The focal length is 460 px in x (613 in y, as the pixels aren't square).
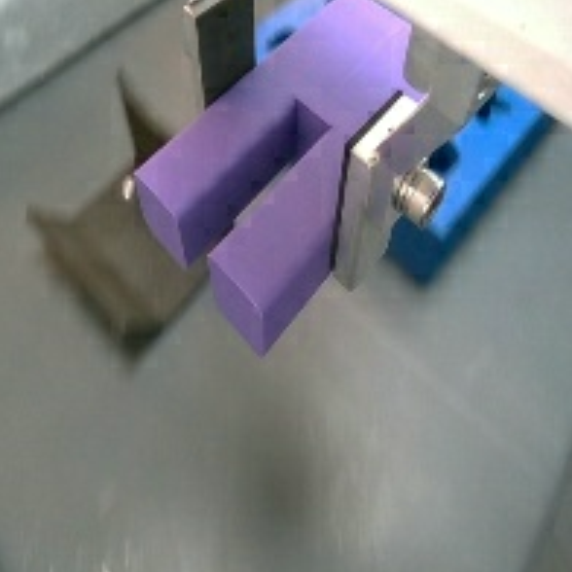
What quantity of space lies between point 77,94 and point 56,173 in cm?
8.6

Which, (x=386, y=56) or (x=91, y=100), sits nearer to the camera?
(x=386, y=56)

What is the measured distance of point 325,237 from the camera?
127 mm

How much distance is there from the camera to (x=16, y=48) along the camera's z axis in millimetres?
443

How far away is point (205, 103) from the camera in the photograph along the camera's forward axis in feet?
0.483

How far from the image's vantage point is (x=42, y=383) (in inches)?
12.31

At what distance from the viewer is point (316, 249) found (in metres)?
0.125

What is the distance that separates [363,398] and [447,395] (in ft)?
0.189

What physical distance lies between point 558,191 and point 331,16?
31.9 cm

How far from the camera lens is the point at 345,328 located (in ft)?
1.105

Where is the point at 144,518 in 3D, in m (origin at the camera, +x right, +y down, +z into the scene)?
(-0.087, 0.106, 0.275)

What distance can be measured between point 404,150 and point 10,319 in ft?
1.086

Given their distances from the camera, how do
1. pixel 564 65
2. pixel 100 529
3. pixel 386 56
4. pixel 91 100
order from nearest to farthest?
pixel 564 65
pixel 386 56
pixel 100 529
pixel 91 100

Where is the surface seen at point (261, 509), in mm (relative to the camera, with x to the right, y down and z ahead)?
(-15, 103, 280)

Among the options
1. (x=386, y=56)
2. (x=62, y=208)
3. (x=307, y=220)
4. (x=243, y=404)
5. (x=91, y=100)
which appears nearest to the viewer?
(x=307, y=220)

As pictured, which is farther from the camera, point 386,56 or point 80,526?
point 80,526

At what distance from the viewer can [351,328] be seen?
1.105 ft

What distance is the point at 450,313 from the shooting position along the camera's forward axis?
1.128 ft

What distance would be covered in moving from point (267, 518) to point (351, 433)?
0.068 metres

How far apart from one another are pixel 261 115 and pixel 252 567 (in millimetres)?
204

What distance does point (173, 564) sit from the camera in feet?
0.869

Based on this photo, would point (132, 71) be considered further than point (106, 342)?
Yes

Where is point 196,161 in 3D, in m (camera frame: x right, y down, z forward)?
(-0.027, -0.028, 0.136)
